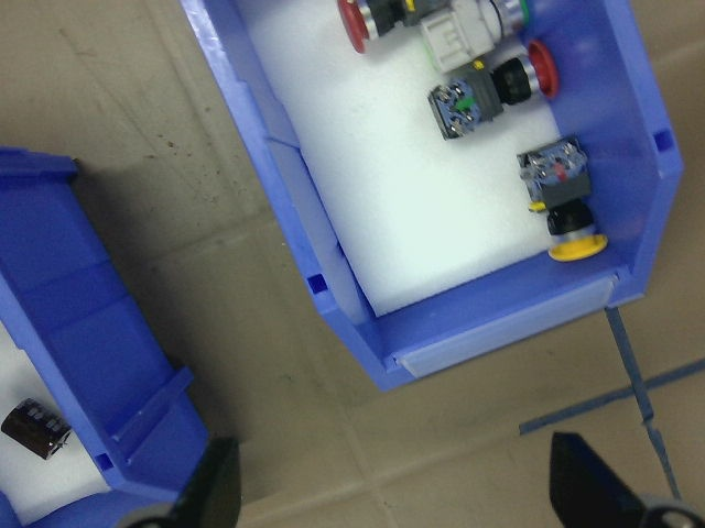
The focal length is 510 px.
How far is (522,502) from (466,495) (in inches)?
1.90

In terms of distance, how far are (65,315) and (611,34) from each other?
0.335 meters

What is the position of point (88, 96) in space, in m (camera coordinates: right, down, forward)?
(-0.205, -0.128, 0.388)

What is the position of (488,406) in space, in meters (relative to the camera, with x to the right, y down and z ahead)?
(0.108, 0.118, 0.420)

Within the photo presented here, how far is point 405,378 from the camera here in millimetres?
343

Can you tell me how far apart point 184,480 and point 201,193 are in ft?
0.695

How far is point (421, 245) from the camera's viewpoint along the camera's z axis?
375 millimetres

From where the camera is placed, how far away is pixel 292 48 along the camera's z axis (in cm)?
34.9

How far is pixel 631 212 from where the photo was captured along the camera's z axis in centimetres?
29.2

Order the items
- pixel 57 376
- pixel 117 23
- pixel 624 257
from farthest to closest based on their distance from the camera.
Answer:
pixel 117 23
pixel 624 257
pixel 57 376

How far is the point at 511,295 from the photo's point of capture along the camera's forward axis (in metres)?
0.338

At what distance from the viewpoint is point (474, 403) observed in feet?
1.378

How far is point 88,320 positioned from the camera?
0.331 m

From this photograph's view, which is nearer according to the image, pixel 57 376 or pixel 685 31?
pixel 57 376

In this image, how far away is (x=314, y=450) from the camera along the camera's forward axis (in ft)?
1.423

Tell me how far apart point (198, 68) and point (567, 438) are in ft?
1.174

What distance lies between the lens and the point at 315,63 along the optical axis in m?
0.351

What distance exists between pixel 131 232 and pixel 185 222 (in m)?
0.045

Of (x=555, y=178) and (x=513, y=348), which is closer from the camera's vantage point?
(x=555, y=178)

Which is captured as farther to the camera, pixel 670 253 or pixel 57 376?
pixel 670 253

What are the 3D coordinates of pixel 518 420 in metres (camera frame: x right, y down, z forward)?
(0.133, 0.131, 0.421)

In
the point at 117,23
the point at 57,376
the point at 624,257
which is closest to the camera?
the point at 57,376

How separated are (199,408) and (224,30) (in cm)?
30.5
